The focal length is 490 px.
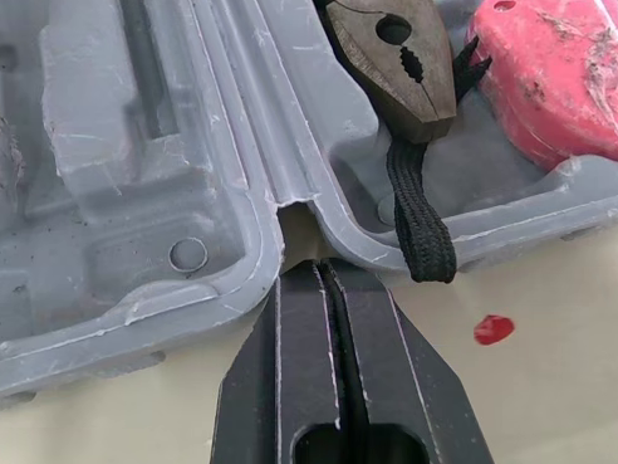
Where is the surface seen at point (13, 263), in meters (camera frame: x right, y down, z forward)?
(-0.064, 0.007, 0.102)

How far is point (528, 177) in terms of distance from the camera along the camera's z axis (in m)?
0.117

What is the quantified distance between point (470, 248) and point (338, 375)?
0.138 feet

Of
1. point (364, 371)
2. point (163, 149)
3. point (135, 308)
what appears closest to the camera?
point (364, 371)

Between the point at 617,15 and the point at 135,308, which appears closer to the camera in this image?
the point at 135,308

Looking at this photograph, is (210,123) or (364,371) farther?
(210,123)

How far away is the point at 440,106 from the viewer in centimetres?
11.2

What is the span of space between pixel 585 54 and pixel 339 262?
71 mm

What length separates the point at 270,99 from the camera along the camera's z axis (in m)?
0.107

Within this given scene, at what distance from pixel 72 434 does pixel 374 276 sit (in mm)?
71

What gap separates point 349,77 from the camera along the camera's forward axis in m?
0.113

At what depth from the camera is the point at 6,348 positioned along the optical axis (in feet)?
0.252

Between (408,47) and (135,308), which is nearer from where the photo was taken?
(135,308)

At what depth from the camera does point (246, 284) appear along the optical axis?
8.8 centimetres

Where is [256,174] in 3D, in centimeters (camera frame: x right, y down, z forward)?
(-1.1, -1.1, 9.8)

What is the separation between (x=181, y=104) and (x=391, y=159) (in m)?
0.048

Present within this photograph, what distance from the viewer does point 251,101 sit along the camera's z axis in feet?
0.351

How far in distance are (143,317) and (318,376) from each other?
36 mm

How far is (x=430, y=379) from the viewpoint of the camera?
6.3cm

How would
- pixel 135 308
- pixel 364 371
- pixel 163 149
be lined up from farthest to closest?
pixel 163 149, pixel 135 308, pixel 364 371

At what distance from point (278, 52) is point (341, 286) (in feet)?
0.201

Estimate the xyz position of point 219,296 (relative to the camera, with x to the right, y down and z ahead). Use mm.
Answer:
(-16, 11, 86)

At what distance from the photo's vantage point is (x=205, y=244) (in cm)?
10.5
